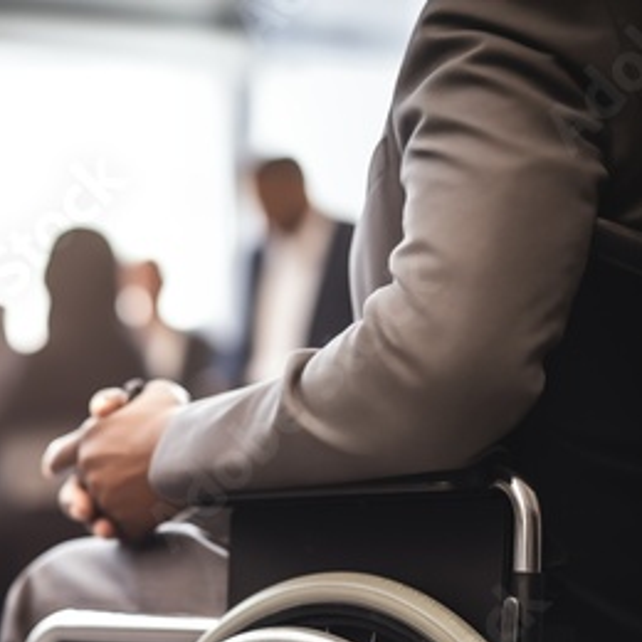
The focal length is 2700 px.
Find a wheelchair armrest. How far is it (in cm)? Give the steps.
Position in the image: (398, 537)
Endpoints: (233, 534), (539, 539)
Apparent span = sqrt((539 - 233)**2 + (539 - 534)**2) = 306 px
True span ~ 22.9 cm
Distance = focal length * true span / apparent span = 2700 * 22.9 / 306 = 202.1 cm
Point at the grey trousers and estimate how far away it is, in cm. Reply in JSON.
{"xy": [109, 586], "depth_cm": 228.5}
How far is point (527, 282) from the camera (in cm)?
194.6
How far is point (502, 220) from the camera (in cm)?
193.9
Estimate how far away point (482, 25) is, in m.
1.953
